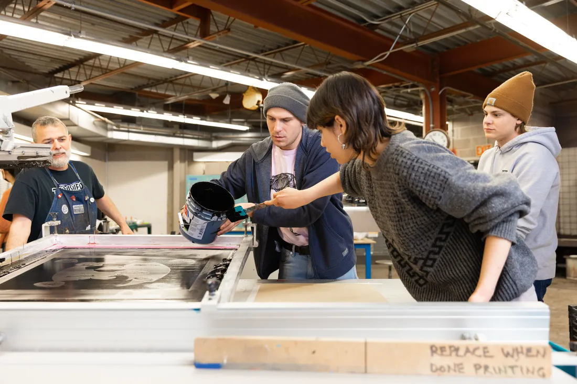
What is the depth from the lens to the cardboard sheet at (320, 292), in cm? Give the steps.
Opposite edges: (256, 292), (380, 293)
Physical size parallel to the image plane ~ 35.0 cm
Apparent size = sqrt((380 - 256)**2 + (293 - 292)**2) = 124 px
Focal length ~ 440 px
Depth = focal length * physical size / apparent size = 440 * 35.0 / 124 = 124.2 cm
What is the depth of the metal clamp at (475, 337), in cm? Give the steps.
Opposite edges: (461, 336), (486, 338)
Physical size parallel to the image plane ~ 4.7 cm
Apparent size = sqrt((486 - 461)**2 + (338 - 336)**2) = 25 px
Depth = focal length * physical size / apparent size = 440 * 4.7 / 25 = 82.7 cm
